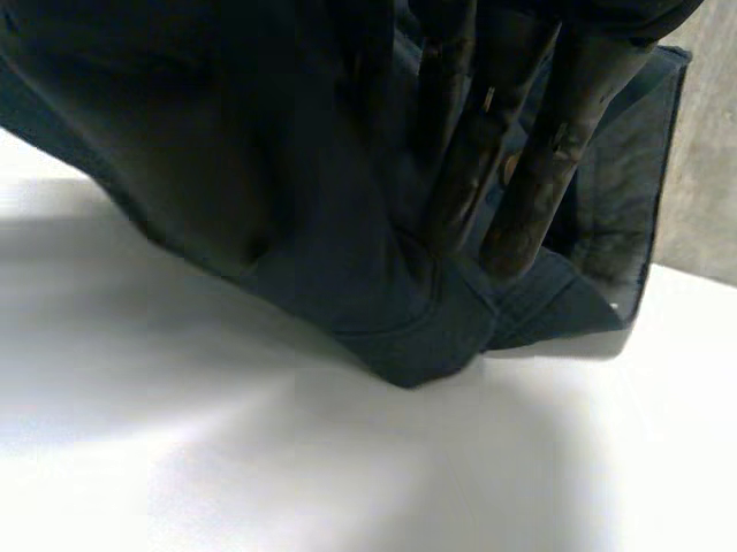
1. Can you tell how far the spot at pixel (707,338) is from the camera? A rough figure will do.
26 centimeters
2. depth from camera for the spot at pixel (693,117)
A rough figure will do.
43 centimeters
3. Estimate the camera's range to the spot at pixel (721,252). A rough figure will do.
43 centimeters
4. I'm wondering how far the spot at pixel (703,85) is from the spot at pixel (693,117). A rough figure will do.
3 centimeters
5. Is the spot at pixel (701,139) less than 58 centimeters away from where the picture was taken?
Yep
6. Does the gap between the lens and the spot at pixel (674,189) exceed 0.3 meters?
Yep
